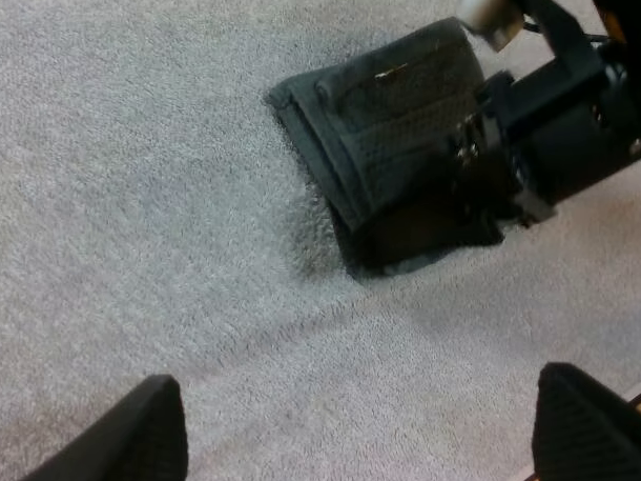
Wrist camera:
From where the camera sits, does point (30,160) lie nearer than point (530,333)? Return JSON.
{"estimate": true}

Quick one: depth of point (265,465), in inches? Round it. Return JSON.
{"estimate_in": 13}

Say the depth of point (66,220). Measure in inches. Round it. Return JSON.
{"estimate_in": 13}

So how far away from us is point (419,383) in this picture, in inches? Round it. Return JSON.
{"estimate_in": 15}

